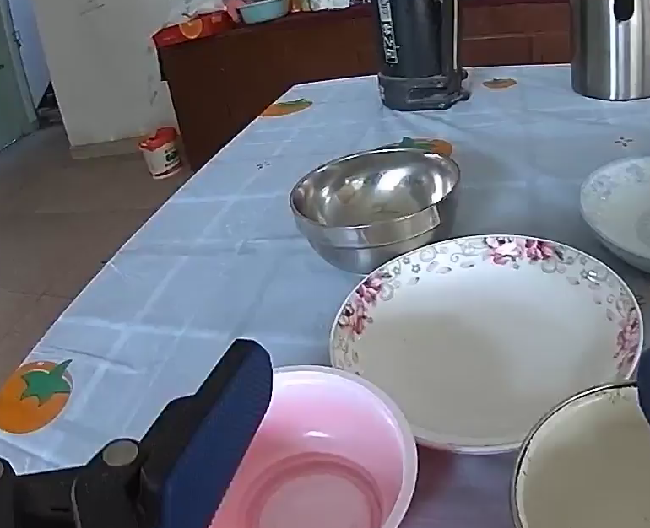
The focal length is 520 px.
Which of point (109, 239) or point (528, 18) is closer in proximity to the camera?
point (528, 18)

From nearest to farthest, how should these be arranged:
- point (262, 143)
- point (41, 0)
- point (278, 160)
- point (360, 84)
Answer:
point (278, 160), point (262, 143), point (360, 84), point (41, 0)

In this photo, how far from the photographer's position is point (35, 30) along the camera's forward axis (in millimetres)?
4947

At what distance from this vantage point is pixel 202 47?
8.476 feet

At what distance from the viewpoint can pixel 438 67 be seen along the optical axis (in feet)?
2.12

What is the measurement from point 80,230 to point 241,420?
298.3 centimetres

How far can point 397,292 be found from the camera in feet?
1.11

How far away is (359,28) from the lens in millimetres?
2282

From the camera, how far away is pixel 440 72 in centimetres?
64.9

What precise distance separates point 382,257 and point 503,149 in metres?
0.25

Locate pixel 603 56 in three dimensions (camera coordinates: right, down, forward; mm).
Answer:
(356, -271, 565)

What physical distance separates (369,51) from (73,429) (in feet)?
7.65

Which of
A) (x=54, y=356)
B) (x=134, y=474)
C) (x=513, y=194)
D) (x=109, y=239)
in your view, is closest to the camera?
(x=134, y=474)

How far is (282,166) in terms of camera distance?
0.61 metres

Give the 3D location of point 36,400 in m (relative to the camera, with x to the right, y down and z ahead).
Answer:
(-0.228, 0.108, 0.349)

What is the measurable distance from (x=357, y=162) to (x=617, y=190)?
0.22 meters

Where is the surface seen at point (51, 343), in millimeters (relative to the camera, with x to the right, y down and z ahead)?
(-243, 74, 407)

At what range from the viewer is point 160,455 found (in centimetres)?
8.0

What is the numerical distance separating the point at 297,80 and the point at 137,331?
2.36m

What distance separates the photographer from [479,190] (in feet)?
1.50

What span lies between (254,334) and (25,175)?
456.4 centimetres

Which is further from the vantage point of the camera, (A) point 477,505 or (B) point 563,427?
(A) point 477,505

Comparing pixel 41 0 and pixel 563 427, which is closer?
pixel 563 427
